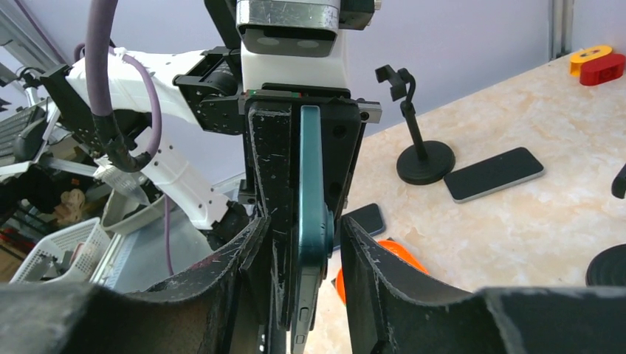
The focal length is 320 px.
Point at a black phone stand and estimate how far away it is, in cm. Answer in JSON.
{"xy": [424, 164], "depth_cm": 62.2}
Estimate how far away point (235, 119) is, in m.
0.28
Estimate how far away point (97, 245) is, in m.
1.18
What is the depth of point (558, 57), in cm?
72.1
